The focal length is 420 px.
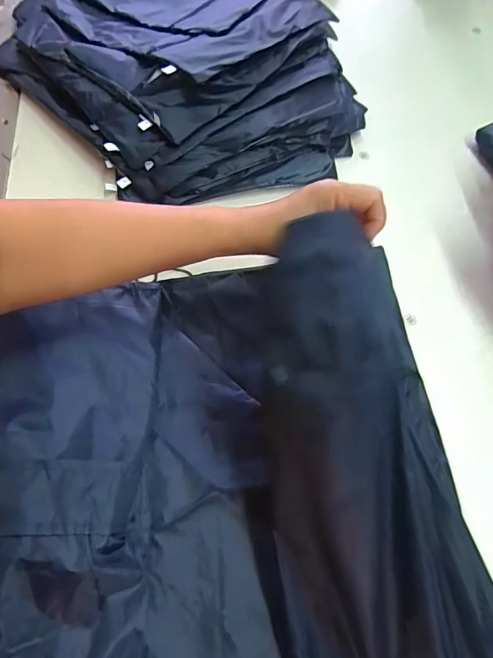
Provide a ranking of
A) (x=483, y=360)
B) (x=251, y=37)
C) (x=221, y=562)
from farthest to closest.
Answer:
1. (x=251, y=37)
2. (x=483, y=360)
3. (x=221, y=562)

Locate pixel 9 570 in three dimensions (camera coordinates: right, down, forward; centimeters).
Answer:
(-18.3, 18.5, 30.5)

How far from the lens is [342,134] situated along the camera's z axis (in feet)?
1.831

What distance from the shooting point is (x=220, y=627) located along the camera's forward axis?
35.6cm

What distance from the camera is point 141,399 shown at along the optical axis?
395mm

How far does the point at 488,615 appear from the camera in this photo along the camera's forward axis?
0.332 metres

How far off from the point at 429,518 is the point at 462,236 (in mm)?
333

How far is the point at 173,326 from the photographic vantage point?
0.445 metres

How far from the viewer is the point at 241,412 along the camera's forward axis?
0.412 metres

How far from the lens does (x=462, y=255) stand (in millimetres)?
506

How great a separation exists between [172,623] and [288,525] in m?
0.136

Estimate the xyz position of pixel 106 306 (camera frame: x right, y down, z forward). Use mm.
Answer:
(-146, -22, 416)

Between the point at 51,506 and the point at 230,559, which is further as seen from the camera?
the point at 230,559

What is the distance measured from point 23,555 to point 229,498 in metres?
0.172

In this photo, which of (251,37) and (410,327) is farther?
(251,37)

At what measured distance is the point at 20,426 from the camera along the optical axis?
0.356 meters

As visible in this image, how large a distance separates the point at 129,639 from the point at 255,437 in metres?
0.188

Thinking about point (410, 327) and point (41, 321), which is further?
point (410, 327)

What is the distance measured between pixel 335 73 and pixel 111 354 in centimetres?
46.6

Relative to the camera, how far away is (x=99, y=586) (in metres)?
0.319

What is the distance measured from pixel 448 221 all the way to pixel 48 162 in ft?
1.668

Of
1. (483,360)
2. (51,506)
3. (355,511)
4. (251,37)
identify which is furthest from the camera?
(251,37)

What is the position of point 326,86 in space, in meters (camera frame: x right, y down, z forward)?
(0.097, -0.309, 0.548)
